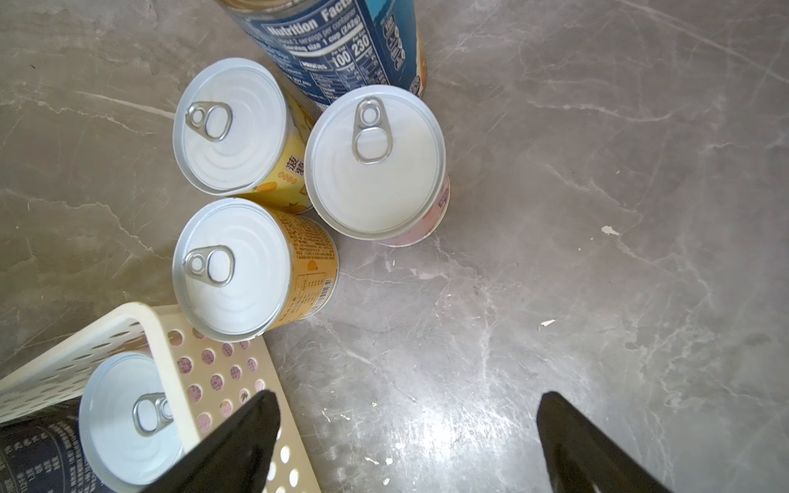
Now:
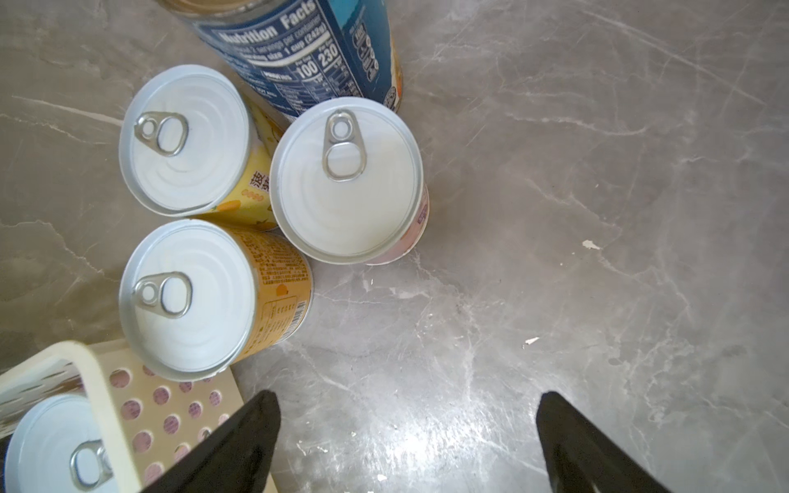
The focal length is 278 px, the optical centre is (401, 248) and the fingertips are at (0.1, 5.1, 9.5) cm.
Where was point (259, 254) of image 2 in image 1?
[293, 231]
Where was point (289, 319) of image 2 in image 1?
[317, 294]
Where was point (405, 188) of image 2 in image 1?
[428, 171]
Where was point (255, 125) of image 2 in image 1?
[291, 112]
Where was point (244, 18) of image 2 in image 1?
[290, 13]
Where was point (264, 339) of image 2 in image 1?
[296, 309]
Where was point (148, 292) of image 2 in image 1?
[197, 263]
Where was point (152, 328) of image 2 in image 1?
[200, 295]
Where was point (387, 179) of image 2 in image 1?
[411, 162]
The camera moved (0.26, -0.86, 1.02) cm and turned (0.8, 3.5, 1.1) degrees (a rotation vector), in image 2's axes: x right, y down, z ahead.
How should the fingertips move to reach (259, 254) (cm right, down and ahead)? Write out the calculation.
In image 1: (293, 231)
Lens distortion: small, but non-square pixels can throw off triangulation
Depth by eye ≈ 14.9 cm
Right of the camera = (x - centre x) × depth / focal length = (259 - 401) × 14.9 / 278 = -7.6 cm
Down from the camera = (y - centre y) × depth / focal length = (254 - 248) × 14.9 / 278 = 0.3 cm
From the fingertips = (right, down, depth) - fingertips = (-7.6, 0.3, 14.9) - (0.1, 5.1, 9.5) = (-7.7, -4.8, 5.4) cm
Would the fingertips close on that exact spot? no
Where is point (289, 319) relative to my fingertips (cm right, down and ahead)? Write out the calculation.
In image 1: (317, 294)
Lens distortion: small
Without the rotation = (317, 294) rotated by (-0.8, -3.5, -1.1) degrees = (299, 301)
Shift in y = 301 - 319 = -18 px
Pixels from centre = 301 - 248 = 53 px
Depth = (focal length × move down - pixels from centre × move ahead) / shift = (278 × (-0.86) - 53 × 1.02) / (-18) = (-239.08 - 54.06) / (-18) = -293.14 / (-18) = 16.3 cm
Right of the camera ≈ -6.6 cm
Down from the camera ≈ 3.9 cm
From the fingertips = (right, down, depth) - fingertips = (-6.6, 3.9, 16.3) - (0.1, 5.1, 9.5) = (-6.7, -1.2, 6.8) cm
Would the fingertips close on that exact spot? no
